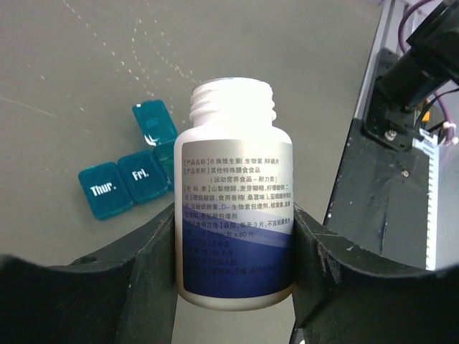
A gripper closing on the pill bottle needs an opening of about 4.6 cm.
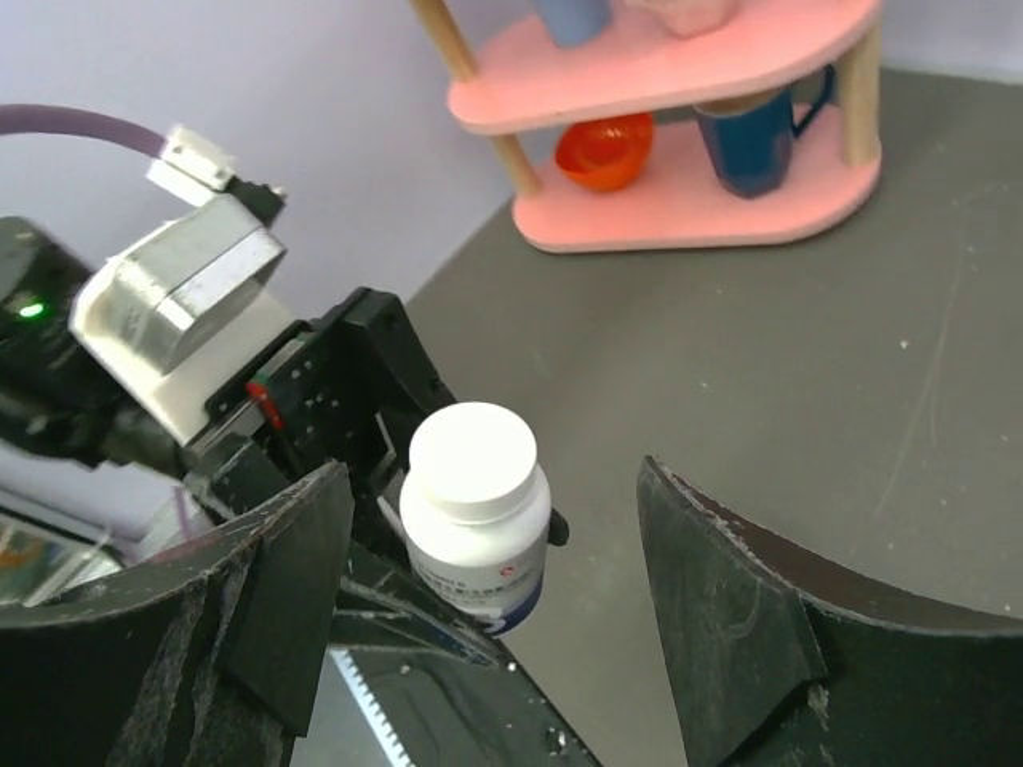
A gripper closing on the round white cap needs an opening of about 3.8 cm.
